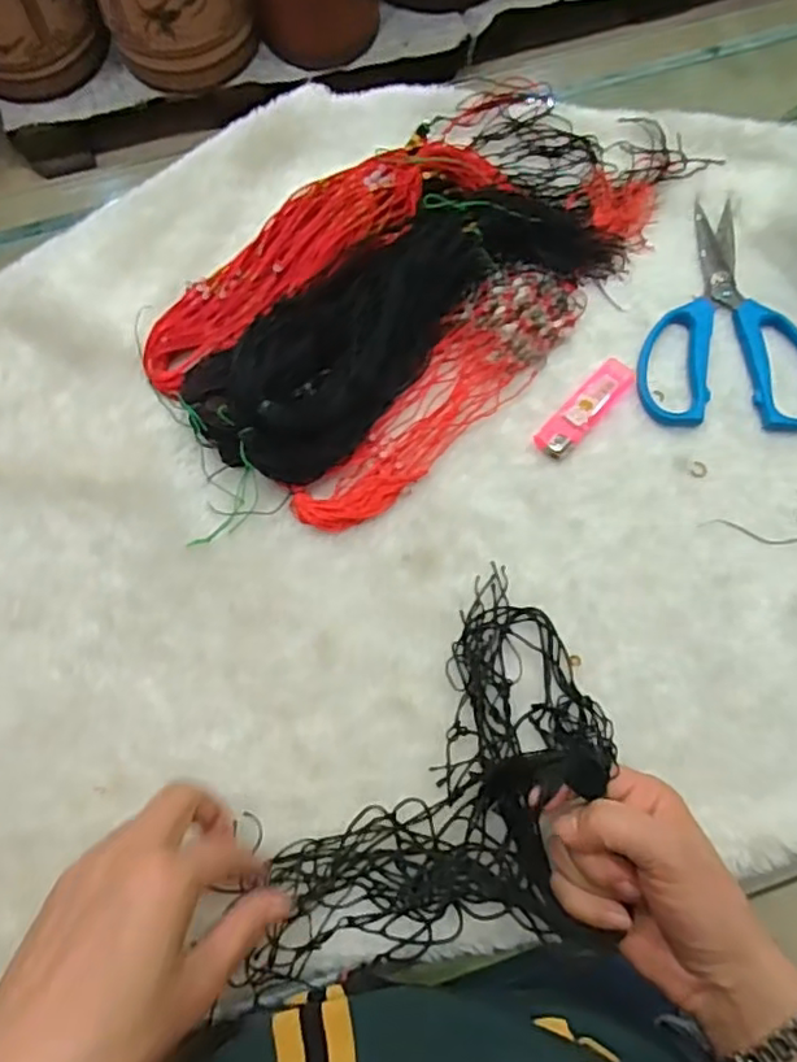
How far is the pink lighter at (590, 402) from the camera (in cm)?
47.7
